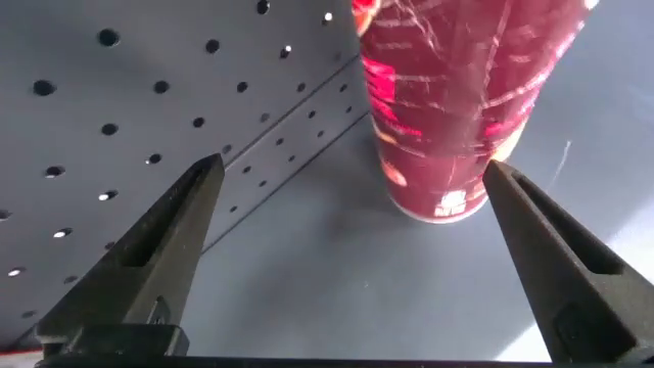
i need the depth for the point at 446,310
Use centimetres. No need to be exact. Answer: Depth: 18 centimetres.
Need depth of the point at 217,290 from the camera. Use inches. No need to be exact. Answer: About 8 inches.
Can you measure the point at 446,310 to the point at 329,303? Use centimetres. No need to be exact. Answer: Estimated: 6 centimetres.
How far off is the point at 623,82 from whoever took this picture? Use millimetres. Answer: Looks like 222 millimetres.
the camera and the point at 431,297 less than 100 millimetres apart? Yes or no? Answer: no
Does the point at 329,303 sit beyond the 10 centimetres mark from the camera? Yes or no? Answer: yes
